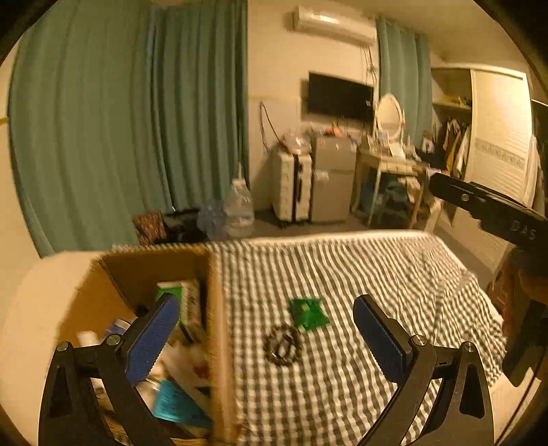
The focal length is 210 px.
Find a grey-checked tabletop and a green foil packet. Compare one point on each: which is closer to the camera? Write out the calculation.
Grey-checked tabletop: at (377, 274), depth ≈ 45.7 cm
Green foil packet: at (308, 313), depth ≈ 36.1 cm
Depths: 36.1 < 45.7
Closer to the camera: green foil packet
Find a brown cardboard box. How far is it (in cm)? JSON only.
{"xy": [212, 274], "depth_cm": 27.4}
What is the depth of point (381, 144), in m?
1.762
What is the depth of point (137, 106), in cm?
127.2
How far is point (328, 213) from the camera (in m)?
1.877
